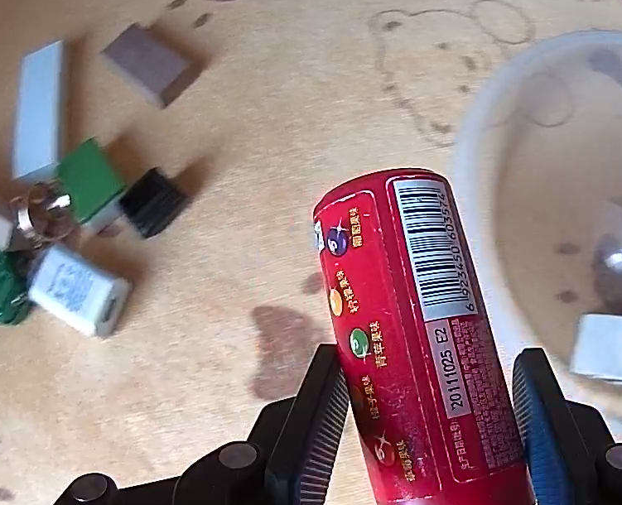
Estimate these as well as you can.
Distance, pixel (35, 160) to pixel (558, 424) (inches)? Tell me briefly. distance from pixel (35, 160) to pixel (558, 424) is roughly 10.8 inches
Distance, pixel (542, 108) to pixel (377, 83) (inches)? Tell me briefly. distance from pixel (542, 108) to pixel (377, 83) is roughly 3.7 inches
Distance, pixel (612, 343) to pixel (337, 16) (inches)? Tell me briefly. distance from pixel (612, 343) to pixel (337, 16) is roughly 9.3 inches
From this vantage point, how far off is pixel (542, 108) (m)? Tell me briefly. The distance from the camera to pixel (542, 108) is 0.255 metres.
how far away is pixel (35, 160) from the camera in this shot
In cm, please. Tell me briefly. Relative to the camera, pixel (35, 160) sits at a depth of 25.3 centimetres.
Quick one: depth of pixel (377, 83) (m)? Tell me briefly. Measured from the camera, pixel (377, 83) is 0.266 metres away.
